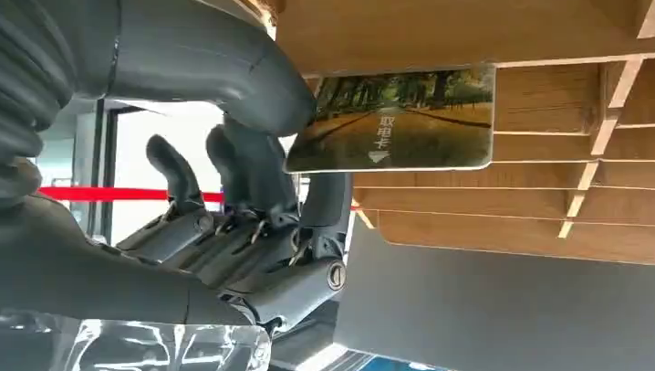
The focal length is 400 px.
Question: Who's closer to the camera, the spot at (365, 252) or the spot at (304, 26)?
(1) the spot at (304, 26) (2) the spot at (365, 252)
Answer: 1

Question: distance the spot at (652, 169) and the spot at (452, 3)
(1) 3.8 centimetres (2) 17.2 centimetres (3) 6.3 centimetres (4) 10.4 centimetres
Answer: 4

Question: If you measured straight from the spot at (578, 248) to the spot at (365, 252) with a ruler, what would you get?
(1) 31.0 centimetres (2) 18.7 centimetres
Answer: 2

